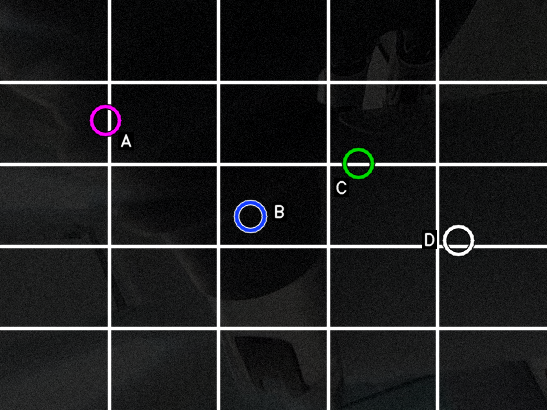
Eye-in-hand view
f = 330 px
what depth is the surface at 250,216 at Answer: about 6.6 cm
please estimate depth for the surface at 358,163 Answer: about 8.9 cm
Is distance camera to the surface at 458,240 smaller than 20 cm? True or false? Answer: true
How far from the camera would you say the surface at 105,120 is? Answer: about 5.7 cm
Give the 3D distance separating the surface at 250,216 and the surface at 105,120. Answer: about 3.1 cm
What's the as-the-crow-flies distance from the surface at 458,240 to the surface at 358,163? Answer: about 3.0 cm
